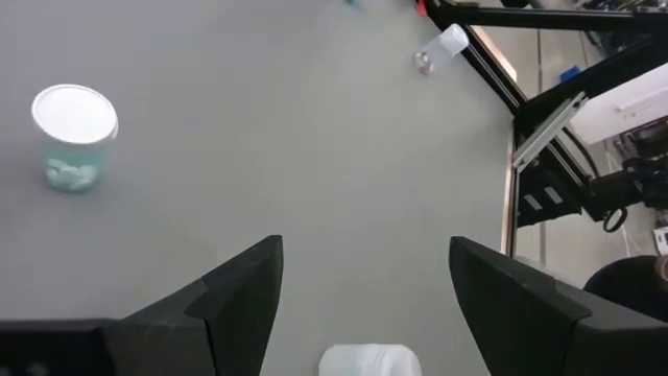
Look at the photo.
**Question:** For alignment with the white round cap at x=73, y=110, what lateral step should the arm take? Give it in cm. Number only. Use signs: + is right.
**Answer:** -11.9

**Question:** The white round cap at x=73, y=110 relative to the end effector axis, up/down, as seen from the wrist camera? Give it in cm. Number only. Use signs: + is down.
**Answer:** -4.0

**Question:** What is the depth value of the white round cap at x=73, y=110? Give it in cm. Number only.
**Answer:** 13.9

